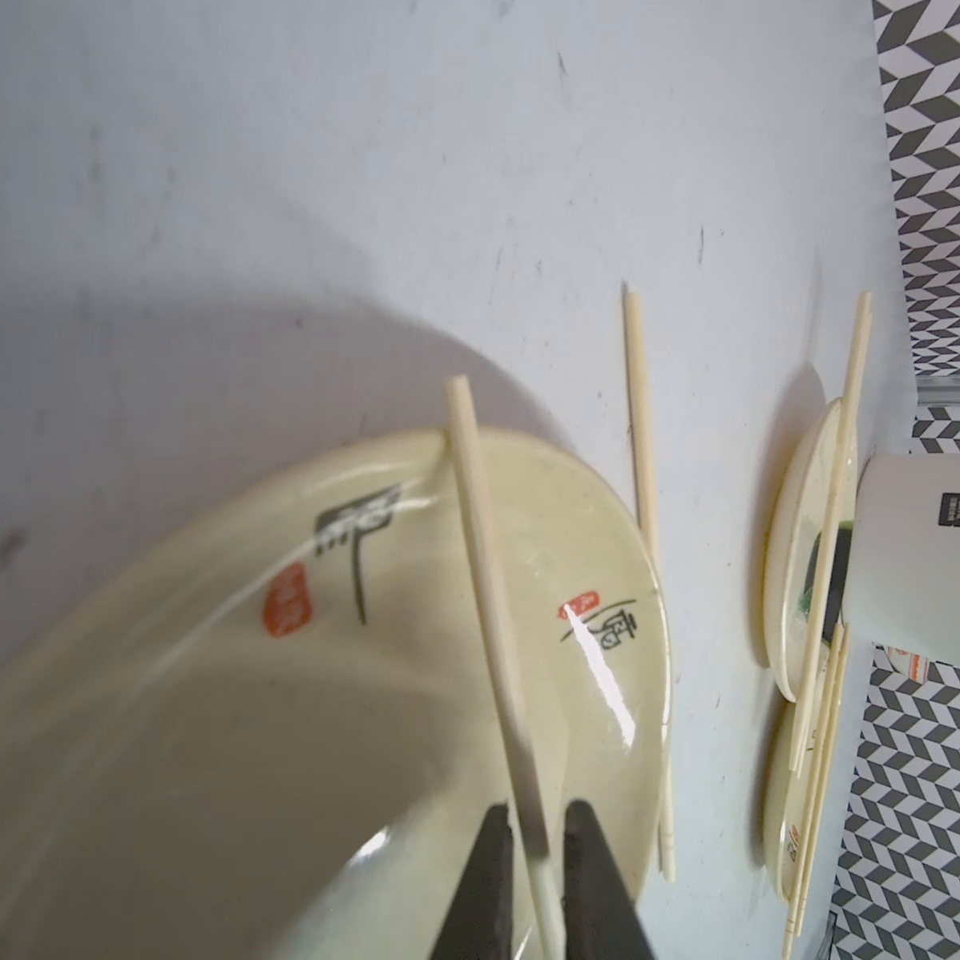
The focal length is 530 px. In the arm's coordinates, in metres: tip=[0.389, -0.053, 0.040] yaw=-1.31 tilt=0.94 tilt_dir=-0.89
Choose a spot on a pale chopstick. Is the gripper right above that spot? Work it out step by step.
Pale chopstick: pixel (469, 464)
Going straight down, the gripper lands at: (437, 777)
Gap right in the picture ≈ -0.003 m
Gap up in the picture ≈ 0.059 m
Picture right, in the arm's axes = (cos(yaw), sin(yaw)) = (cos(-1.31), sin(-1.31)) = (0.258, -0.966)
Picture up, in the arm's axes = (-sin(yaw), cos(yaw)) = (0.966, 0.258)
Move = gap right × picture right + gap up × picture up = -0.003 × (0.258, -0.966) + 0.059 × (0.966, 0.258) = (0.056, 0.018) m
Goal = tip + move = (0.389, -0.053) + (0.056, 0.018) = (0.445, -0.035) m
Distance to move = √(0.056² + 0.018²) = 0.059 m
Lined up (within 0.02 m)? 0.059 ≥ 0.02, so no
